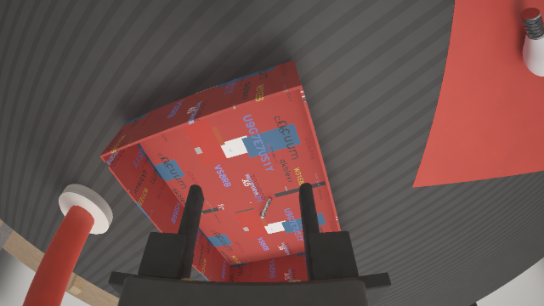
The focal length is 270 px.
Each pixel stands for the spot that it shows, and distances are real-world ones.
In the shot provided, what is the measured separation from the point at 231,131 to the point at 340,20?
14.9 cm

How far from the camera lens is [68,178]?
0.32 m

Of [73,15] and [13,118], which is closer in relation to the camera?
[73,15]

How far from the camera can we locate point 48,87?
23.5cm

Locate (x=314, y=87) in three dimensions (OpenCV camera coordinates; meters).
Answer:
(0.040, -0.062, 0.249)

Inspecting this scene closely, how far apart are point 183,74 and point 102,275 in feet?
1.67

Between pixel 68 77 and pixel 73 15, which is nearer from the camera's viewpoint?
pixel 73 15

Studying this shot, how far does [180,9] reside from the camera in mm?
204

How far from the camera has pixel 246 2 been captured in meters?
0.20

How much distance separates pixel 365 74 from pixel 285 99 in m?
0.08

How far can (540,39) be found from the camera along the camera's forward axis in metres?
0.17

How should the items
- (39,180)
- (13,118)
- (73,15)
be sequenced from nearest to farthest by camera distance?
(73,15) < (13,118) < (39,180)

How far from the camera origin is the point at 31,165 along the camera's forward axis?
0.986ft

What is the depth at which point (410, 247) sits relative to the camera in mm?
412

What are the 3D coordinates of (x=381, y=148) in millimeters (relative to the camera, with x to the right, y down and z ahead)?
(123, -5, 290)

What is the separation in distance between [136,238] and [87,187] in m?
0.12

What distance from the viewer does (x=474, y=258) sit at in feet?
1.54

